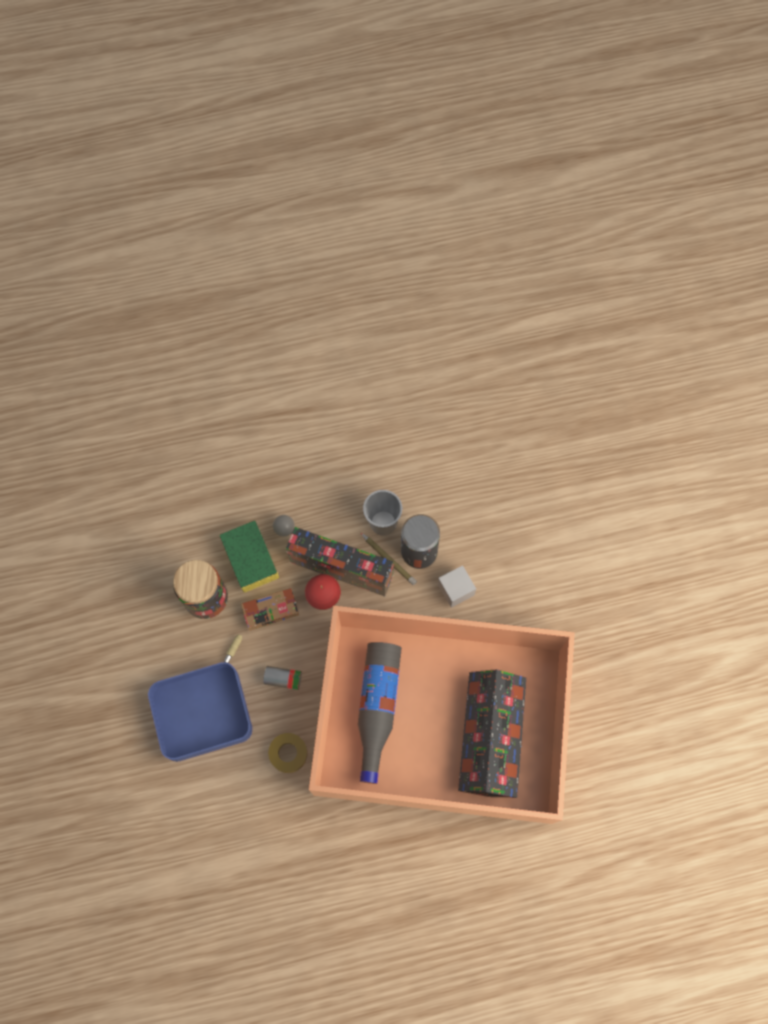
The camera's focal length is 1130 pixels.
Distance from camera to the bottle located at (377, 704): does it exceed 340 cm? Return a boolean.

false

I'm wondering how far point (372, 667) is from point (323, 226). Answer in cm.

90 cm

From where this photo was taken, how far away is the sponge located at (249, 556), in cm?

198 cm

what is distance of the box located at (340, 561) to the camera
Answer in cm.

193 cm

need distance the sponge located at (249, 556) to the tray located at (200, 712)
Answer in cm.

28 cm

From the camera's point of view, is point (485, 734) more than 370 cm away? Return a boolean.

false

